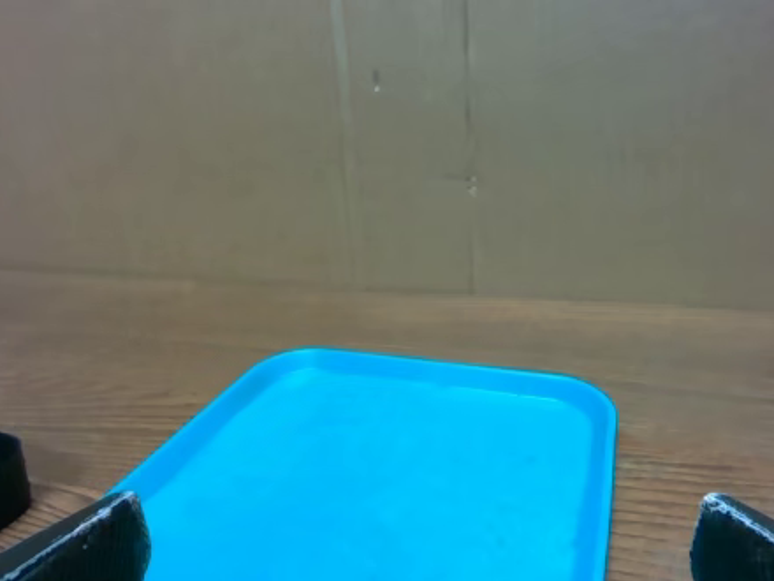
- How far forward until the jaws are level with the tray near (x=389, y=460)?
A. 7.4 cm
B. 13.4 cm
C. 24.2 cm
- C
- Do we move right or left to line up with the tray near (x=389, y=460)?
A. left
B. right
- A
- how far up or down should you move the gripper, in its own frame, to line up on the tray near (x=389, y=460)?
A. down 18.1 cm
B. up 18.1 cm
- A
